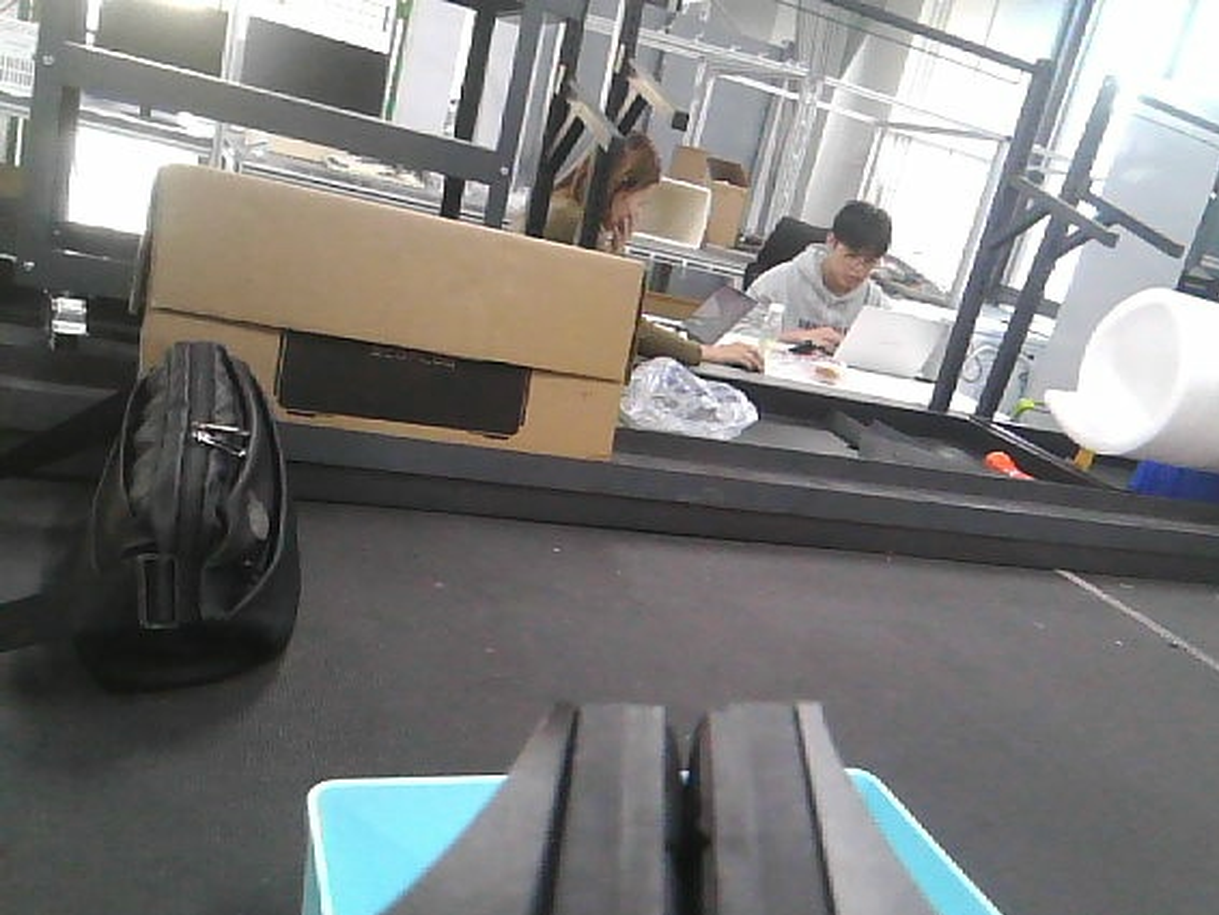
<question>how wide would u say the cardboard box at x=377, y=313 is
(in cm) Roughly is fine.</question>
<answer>22 cm.</answer>
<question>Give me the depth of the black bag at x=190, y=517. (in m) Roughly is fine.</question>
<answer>0.67 m.</answer>
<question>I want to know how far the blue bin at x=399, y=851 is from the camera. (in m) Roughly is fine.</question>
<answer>0.50 m.</answer>
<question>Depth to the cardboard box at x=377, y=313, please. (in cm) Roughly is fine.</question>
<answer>99 cm.</answer>
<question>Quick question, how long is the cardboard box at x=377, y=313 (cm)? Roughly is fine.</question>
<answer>44 cm.</answer>
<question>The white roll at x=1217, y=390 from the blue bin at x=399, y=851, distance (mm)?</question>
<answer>1589 mm.</answer>
